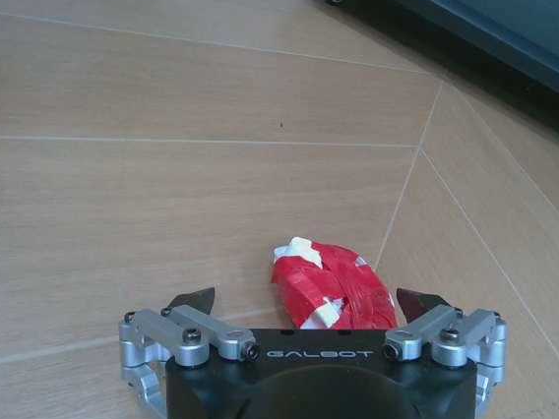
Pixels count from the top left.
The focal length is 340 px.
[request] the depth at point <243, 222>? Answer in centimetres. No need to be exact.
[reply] 25 cm
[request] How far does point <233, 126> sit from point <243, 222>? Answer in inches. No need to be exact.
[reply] 4 in
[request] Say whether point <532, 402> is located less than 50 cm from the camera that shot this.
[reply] yes
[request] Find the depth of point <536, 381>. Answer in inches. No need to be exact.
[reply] 9 in
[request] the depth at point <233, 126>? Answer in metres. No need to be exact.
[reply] 0.31 m
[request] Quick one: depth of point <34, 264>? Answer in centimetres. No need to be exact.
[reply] 20 cm
